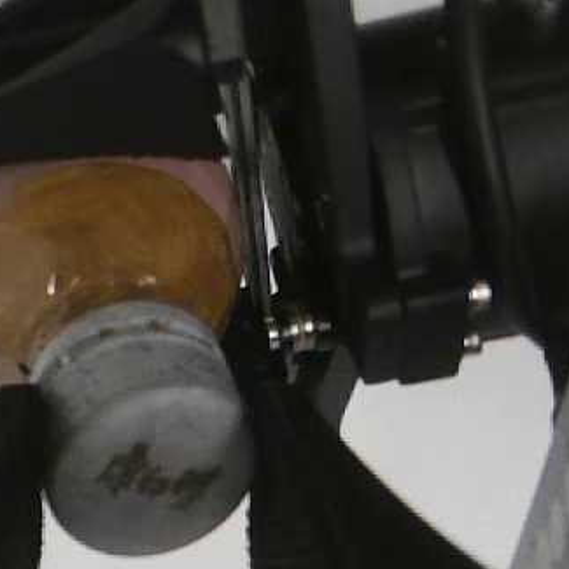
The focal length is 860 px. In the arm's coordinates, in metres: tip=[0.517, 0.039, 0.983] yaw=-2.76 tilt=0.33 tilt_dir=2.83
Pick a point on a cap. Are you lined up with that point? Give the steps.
Cap: pixel (140, 447)
Going straight down, the gripper lands at: (151, 454)
Offset right in the image ≈ -0.004 m
Offset up in the image ≈ 0.014 m
Image right, in the arm's axes = (cos(yaw), sin(yaw)) = (cos(-2.76), sin(-2.76)) = (-0.928, -0.372)
Image up, in the arm's axes = (-sin(yaw), cos(yaw)) = (0.372, -0.928)
Move = offset right × image right + offset up × image up = -0.004 × (-0.928, -0.372) + 0.014 × (0.372, -0.928) = (0.009, -0.012) m
Target = tip + move = (0.517, 0.039) + (0.009, -0.012) = (0.526, 0.027) m
Length of the move = √(0.009² + (-0.012)²) = 0.015 m
Lined up (within 0.02 m)? 0.015 < 0.02, so yes
